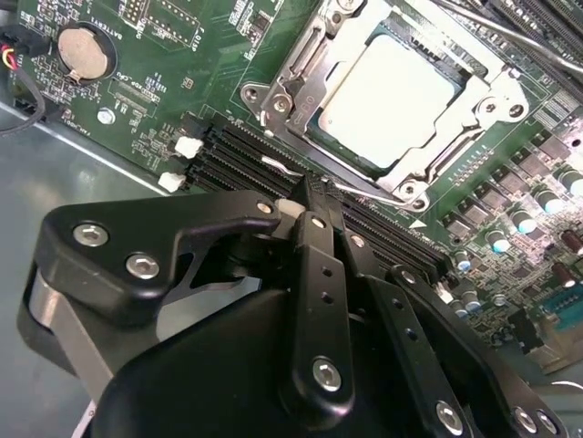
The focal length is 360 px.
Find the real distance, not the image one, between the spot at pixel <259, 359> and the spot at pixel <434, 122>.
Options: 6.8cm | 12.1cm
12.1cm
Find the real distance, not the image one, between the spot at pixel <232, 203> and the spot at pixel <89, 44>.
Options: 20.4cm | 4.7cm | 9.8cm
9.8cm
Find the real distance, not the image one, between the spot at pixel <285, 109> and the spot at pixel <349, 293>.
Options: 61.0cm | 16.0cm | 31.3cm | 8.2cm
8.2cm
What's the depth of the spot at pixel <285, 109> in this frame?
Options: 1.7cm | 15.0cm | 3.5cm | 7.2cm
15.0cm
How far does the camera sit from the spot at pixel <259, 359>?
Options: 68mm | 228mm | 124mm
68mm
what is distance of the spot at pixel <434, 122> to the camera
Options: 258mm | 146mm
146mm
